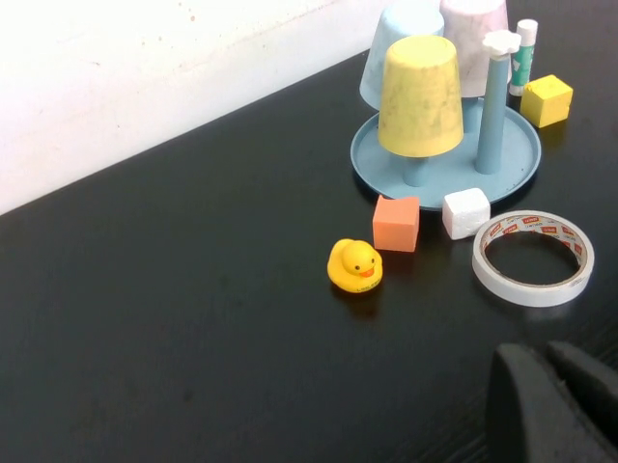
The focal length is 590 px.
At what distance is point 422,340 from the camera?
466 millimetres

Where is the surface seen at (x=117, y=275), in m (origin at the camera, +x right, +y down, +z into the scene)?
(-0.182, 0.036, 0.553)

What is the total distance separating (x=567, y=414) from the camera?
0.284 ft

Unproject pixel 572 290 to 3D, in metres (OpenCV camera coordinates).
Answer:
(0.209, 0.043, 0.476)

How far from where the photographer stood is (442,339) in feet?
1.524

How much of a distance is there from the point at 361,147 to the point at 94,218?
0.982ft

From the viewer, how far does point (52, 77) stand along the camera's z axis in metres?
0.604

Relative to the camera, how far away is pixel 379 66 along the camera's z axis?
56.0 centimetres

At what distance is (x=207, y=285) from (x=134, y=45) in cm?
28.9

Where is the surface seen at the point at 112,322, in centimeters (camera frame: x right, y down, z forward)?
(-17.2, 7.4, 51.1)

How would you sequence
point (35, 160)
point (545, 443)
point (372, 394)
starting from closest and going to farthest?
point (545, 443) → point (372, 394) → point (35, 160)

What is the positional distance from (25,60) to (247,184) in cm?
24.7

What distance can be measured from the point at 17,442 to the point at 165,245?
0.214m

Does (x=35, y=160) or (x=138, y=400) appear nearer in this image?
(x=138, y=400)

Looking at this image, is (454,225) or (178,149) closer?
(454,225)

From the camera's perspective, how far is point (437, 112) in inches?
20.25

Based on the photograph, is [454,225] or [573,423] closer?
[573,423]

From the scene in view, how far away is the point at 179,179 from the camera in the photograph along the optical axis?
654 millimetres

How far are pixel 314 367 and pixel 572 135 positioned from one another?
39.4cm

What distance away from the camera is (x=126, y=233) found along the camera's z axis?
1.954 ft

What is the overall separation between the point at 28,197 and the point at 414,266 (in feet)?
1.411

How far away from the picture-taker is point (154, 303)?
0.523 meters

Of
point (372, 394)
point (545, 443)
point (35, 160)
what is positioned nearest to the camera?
point (545, 443)
